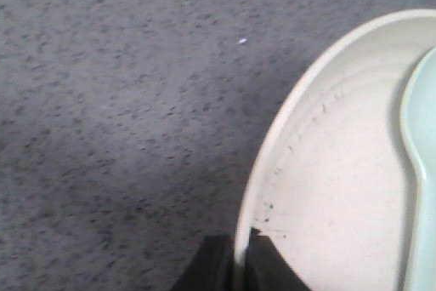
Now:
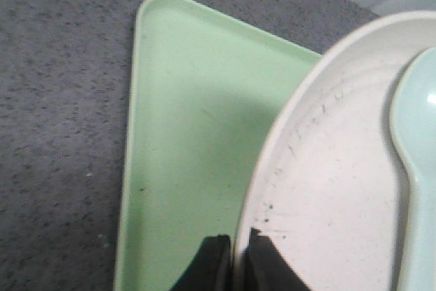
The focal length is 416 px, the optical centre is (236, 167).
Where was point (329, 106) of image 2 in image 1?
moved
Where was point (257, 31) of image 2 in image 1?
out of view
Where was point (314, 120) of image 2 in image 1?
moved
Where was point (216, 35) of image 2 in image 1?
out of view
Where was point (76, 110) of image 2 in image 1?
out of view
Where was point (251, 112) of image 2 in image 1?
out of view
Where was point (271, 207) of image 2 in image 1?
moved
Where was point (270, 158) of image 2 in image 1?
moved
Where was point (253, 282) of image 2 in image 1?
on the gripper
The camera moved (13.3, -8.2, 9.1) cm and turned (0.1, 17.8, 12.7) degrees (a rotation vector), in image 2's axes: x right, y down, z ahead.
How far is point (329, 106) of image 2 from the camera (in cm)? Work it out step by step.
Same point in image 1: it moved, so can't triangulate
Depth by eye ≈ 15.5 cm
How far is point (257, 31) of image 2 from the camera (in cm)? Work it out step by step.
Same point in image 1: out of view, so can't triangulate
Depth by eye ≈ 35.8 cm
